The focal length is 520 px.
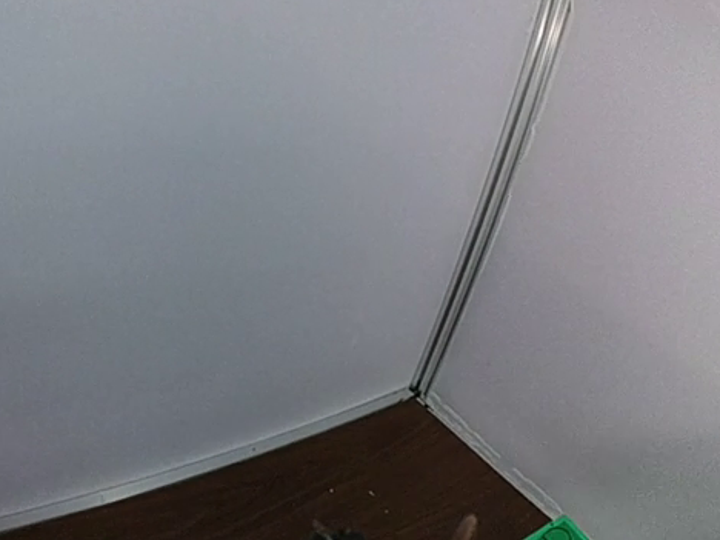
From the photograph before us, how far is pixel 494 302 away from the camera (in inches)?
32.84

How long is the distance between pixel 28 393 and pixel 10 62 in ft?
1.08

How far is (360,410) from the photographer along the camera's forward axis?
845 millimetres

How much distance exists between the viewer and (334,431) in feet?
2.58

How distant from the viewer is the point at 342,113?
548 mm

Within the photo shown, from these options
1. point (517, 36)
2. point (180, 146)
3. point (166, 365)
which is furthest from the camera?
point (517, 36)

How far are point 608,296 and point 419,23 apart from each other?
44.9 centimetres

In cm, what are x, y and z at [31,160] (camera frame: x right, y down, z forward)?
(-26.8, -9.2, 36.0)

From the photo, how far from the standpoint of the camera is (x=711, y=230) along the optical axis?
56.4cm

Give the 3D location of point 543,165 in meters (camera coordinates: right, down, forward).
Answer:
(0.278, -0.158, 0.740)

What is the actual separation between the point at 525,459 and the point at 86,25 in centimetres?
85.7

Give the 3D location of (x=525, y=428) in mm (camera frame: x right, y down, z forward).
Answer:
(278, 262, 808)

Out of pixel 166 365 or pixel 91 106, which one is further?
pixel 166 365

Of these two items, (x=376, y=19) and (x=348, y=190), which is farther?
(x=348, y=190)

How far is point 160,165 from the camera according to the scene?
44.3cm

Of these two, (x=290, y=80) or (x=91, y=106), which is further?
(x=290, y=80)

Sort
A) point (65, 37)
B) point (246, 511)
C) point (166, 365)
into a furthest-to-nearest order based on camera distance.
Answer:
point (246, 511) → point (166, 365) → point (65, 37)

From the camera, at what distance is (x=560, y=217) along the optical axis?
730mm

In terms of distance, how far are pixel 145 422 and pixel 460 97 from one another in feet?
1.90

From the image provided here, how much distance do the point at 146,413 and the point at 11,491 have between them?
203 millimetres

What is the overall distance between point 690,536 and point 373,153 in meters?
0.71

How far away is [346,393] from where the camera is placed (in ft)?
2.69

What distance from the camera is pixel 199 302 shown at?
21.54 inches
